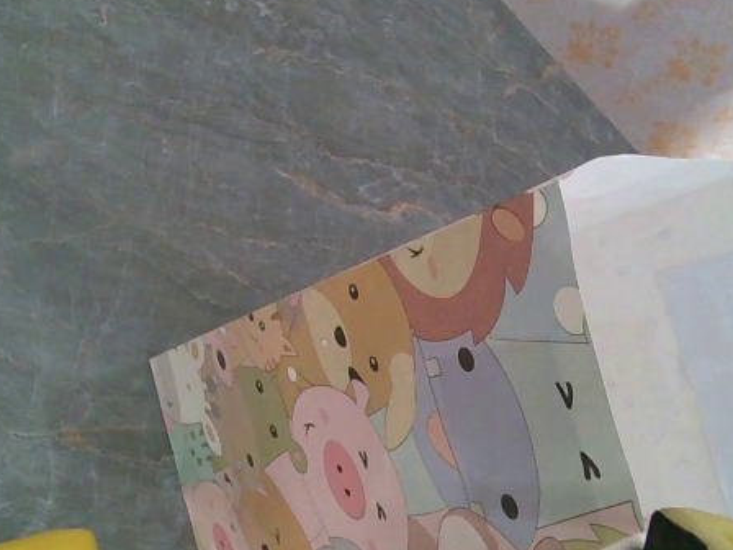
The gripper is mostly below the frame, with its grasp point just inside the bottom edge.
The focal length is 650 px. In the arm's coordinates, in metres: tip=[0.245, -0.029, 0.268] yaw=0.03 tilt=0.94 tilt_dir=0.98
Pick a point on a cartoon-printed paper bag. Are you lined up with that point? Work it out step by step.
Cartoon-printed paper bag: pixel (401, 467)
Spot straight below the gripper: (23, 499)
Error right in the image ~ 0.064 m
Error up in the image ~ 0.012 m
Image right, in the arm's axes = (cos(yaw), sin(yaw)) = (cos(0.03), sin(0.03)) = (1.000, 0.030)
Image up, in the arm's axes = (-sin(yaw), cos(yaw)) = (-0.030, 1.000)
Move = error right * image right + error up * image up = 0.064 * (1.000, 0.030) + 0.012 * (-0.030, 1.000) = (0.064, 0.014) m
Target = tip + move = (0.245, -0.029) + (0.064, 0.014) = (0.309, -0.015) m
Length of the move = sqrt(0.064**2 + 0.014**2) = 0.066 m
Lined up (within 0.02 m)? 0.066 >= 0.02, so no
